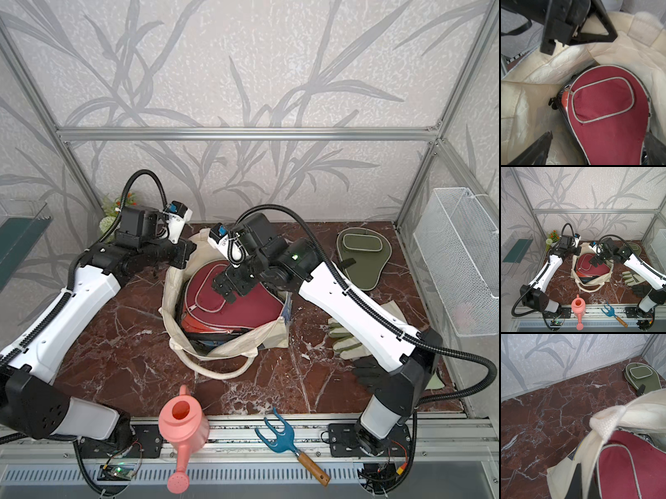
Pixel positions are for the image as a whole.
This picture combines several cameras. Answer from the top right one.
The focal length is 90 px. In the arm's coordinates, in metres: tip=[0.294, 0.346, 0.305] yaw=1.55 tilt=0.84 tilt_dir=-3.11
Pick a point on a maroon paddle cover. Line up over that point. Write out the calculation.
Maroon paddle cover: pixel (608, 107)
Where the gripper would land: (600, 128)
Offset right in the image ≈ 0.018 m
Offset up in the image ≈ 0.043 m
Image right, in the arm's axes = (cos(yaw), sin(yaw)) = (cos(1.55), sin(1.55)) = (0.021, 1.000)
Image up, in the arm's axes = (-sin(yaw), cos(yaw)) = (-1.000, 0.021)
Move = offset right * image right + offset up * image up = 0.018 * (0.021, 1.000) + 0.043 * (-1.000, 0.021) = (-0.043, 0.019) m
Target = tip + move = (0.294, 0.346) + (-0.043, 0.019) = (0.251, 0.365) m
Length of the move = sqrt((-0.043)^2 + 0.019^2) = 0.047 m
Already lined up (within 0.02 m)? 0.047 >= 0.02, so no
